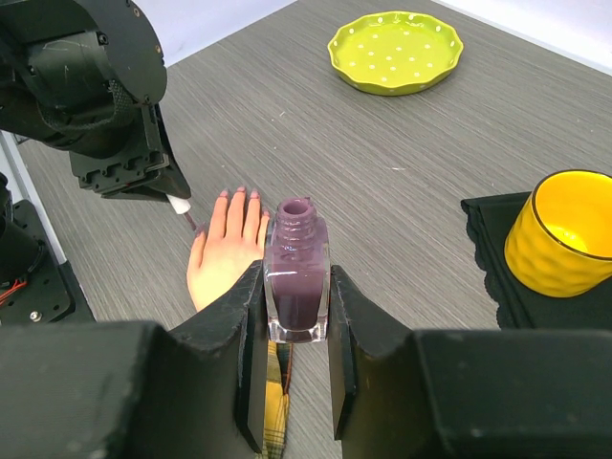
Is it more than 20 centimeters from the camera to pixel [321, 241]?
no

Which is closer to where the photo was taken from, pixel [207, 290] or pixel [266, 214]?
pixel [207, 290]

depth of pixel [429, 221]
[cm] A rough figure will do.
41

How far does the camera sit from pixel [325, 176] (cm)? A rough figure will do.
46

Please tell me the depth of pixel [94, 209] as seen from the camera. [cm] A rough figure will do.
48

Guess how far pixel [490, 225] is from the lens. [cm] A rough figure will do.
39

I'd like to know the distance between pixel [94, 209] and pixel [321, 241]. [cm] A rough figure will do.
45

